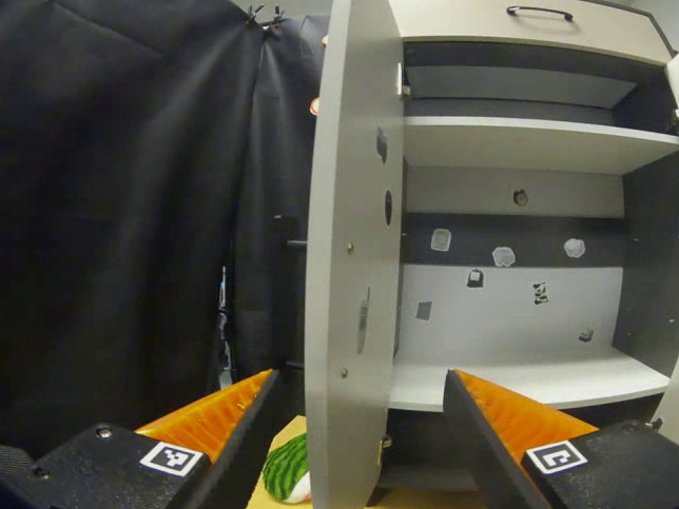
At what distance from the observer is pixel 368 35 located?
0.212 m

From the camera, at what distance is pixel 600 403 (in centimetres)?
32.9

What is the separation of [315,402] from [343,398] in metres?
0.034

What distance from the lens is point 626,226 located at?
49.3 cm

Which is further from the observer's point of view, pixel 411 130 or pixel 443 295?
pixel 443 295

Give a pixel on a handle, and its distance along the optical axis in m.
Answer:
[539,11], 0.320 m

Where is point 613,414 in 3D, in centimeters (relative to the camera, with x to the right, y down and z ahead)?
(51.4, 37.4, 41.7)

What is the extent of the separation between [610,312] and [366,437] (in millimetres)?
583

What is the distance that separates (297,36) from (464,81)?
621 mm

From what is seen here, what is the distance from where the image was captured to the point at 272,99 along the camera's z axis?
2.722ft

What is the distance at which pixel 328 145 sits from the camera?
0.561ft

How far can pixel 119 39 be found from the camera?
37.8 cm

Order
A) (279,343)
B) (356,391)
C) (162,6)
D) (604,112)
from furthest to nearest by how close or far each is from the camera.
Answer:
1. (279,343)
2. (604,112)
3. (162,6)
4. (356,391)

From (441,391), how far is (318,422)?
1.073 ft

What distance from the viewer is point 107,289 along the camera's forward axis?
1.496 feet

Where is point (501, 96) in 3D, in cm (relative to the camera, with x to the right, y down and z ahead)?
(33.1, -36.7, 56.5)

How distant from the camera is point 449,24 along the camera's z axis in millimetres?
373

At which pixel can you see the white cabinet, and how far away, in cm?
(534, 150), 46.2 cm

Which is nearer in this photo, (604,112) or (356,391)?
(356,391)
